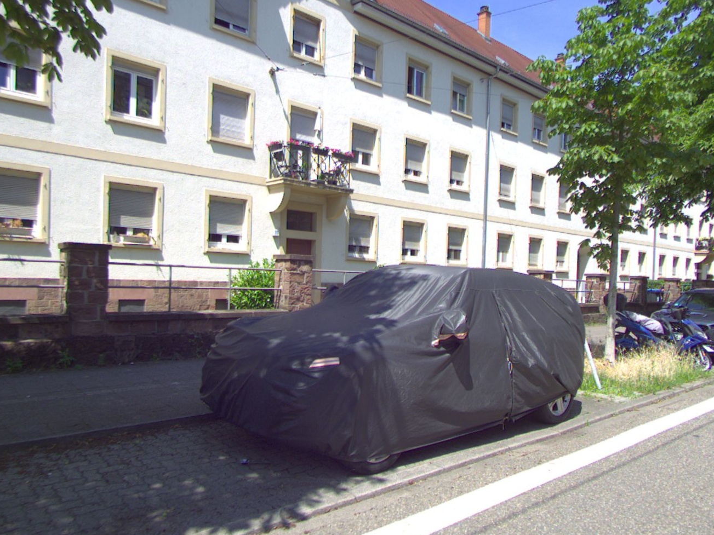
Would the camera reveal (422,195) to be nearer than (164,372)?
No

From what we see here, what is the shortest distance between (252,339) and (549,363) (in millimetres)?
3131

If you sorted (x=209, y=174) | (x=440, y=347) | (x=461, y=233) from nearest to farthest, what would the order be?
(x=440, y=347) < (x=209, y=174) < (x=461, y=233)

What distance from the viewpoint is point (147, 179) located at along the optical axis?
546 inches

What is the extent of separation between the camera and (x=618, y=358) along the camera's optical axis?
9.59 metres

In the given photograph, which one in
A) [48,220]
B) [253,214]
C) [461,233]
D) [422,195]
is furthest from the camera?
[461,233]

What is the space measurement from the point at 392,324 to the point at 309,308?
1.21 meters

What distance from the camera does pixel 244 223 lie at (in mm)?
15935

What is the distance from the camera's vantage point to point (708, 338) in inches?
399

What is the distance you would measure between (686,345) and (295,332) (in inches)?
344

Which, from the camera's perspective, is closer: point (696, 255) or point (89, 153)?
point (89, 153)

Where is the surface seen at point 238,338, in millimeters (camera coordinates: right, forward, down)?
(-997, 4512, 576)

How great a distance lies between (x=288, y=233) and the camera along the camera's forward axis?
1691 cm

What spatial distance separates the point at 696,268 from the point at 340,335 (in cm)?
4699

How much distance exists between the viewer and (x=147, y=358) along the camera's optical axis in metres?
7.76

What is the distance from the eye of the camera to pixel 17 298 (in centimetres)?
1180

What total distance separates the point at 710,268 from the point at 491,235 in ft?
102

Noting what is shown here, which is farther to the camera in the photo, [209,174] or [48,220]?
[209,174]

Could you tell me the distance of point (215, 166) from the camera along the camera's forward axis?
15.2m

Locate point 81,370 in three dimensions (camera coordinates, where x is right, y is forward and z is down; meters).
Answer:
(-3.59, 6.88, 1.29)

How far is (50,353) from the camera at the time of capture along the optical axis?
690 cm

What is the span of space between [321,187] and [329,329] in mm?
12594

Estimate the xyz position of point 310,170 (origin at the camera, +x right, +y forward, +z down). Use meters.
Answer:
(-1.52, 17.69, -3.04)
